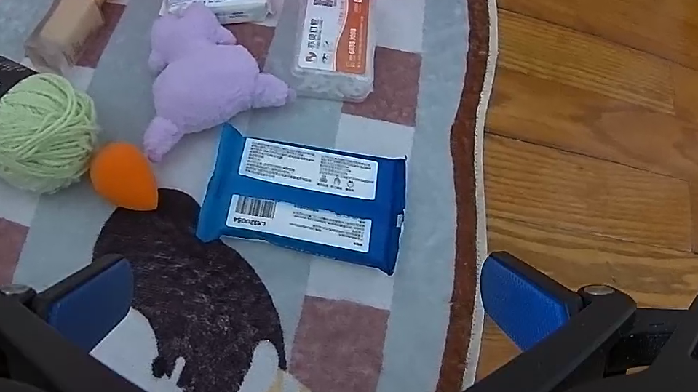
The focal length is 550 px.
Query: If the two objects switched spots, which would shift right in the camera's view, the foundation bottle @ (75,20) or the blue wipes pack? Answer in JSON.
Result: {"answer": "the foundation bottle"}
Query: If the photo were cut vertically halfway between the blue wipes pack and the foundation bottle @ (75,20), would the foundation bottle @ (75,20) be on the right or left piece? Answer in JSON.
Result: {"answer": "left"}
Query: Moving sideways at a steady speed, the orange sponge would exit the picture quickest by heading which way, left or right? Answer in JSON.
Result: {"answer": "left"}
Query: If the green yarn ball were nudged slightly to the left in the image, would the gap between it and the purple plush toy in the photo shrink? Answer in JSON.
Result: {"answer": "no"}
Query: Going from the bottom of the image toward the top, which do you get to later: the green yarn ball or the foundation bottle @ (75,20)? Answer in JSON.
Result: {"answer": "the foundation bottle"}
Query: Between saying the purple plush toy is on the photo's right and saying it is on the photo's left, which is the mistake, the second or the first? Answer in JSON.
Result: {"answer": "the first"}
